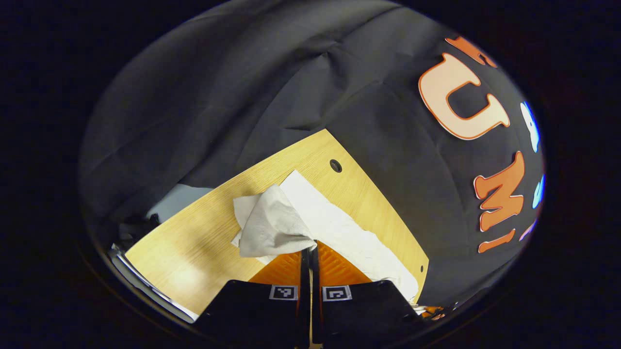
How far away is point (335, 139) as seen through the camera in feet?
2.09

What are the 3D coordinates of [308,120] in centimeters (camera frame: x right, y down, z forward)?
(-0.7, -23.2, 52.8)

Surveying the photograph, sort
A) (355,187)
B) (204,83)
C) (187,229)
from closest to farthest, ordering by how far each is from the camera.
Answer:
(187,229) < (204,83) < (355,187)

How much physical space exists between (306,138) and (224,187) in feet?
1.11

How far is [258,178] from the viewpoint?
1.050ft

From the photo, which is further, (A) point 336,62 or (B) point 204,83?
(A) point 336,62

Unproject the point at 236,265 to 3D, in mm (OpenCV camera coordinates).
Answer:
(-122, 167, 194)

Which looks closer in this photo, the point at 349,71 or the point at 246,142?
the point at 349,71

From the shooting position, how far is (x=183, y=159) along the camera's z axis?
485 mm

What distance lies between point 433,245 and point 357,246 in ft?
2.38

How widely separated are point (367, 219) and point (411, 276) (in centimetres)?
46.9

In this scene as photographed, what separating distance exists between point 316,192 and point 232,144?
17.32 inches

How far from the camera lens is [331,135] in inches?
24.89

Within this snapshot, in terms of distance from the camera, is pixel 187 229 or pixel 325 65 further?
pixel 325 65

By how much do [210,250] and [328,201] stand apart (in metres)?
0.32

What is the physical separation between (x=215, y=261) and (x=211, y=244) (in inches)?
1.34

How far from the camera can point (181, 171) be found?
1.808ft

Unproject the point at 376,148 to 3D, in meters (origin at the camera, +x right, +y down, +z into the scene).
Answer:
(0.262, -0.127, 0.567)

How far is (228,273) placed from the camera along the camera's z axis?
17.7cm

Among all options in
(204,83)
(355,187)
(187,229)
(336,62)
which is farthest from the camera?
(355,187)

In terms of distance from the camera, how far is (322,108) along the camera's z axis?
501 millimetres

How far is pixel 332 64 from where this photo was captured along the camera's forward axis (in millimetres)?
371

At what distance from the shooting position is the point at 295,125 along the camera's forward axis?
1.754 feet
